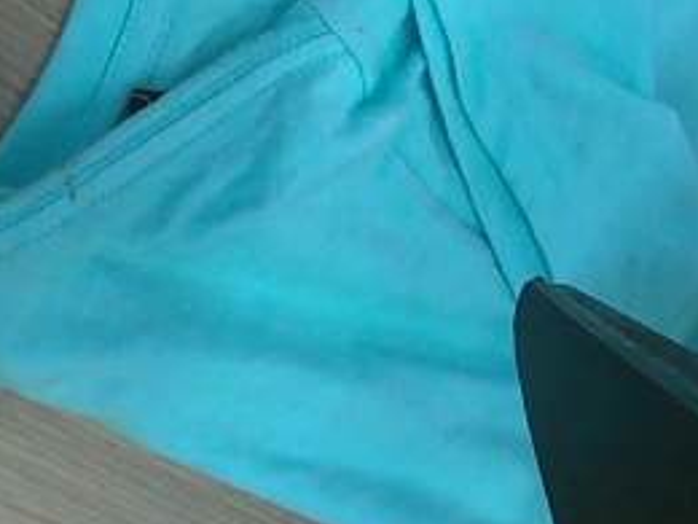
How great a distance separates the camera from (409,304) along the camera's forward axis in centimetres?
27.7

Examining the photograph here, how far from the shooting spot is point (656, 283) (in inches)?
12.31

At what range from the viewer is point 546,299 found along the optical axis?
0.142 m

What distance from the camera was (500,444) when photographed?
29.7 cm

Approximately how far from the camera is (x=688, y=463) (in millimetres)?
101

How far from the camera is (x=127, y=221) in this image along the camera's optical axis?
22.9 centimetres

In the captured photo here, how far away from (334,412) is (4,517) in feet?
0.272

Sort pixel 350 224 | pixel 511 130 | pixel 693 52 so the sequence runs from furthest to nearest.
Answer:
pixel 693 52 > pixel 511 130 > pixel 350 224

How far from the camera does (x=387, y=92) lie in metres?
0.259

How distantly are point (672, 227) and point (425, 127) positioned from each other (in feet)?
0.282

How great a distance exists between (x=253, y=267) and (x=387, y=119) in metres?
0.049

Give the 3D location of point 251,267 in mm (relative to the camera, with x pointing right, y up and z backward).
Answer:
(-24, -1, -250)

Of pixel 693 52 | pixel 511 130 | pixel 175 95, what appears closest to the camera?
pixel 175 95

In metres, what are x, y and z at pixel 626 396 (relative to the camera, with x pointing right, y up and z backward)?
(0.028, -0.014, -0.114)

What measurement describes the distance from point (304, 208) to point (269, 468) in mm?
64

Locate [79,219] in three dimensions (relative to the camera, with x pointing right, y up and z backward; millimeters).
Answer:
(-58, 9, -221)

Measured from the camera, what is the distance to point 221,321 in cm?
24.8

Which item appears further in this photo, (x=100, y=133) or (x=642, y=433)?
(x=100, y=133)

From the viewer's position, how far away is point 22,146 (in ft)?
0.740

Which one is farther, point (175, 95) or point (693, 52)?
point (693, 52)

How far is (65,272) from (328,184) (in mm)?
66

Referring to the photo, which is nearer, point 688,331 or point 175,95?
point 175,95

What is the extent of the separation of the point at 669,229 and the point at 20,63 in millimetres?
187
